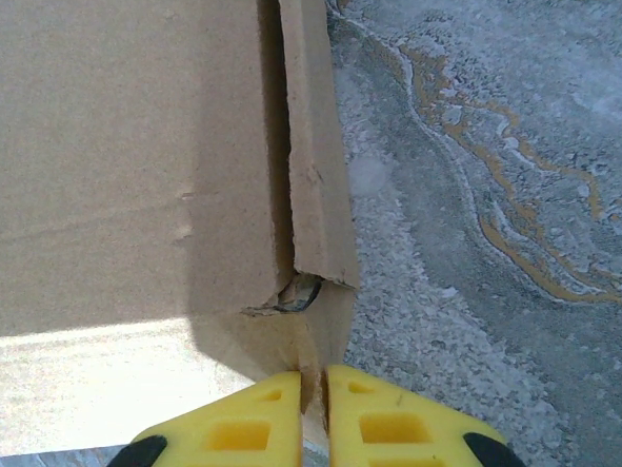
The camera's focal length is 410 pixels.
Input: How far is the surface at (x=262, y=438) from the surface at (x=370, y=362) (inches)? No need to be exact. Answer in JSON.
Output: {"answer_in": 2}
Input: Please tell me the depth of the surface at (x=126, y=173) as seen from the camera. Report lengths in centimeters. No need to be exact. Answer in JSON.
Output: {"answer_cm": 10}
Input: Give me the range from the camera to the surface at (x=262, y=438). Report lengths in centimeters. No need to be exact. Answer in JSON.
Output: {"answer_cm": 7}
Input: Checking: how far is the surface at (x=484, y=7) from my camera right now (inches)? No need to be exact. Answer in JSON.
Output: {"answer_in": 5}
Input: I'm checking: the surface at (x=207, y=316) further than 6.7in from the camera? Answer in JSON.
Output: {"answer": false}
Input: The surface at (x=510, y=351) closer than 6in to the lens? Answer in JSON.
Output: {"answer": true}
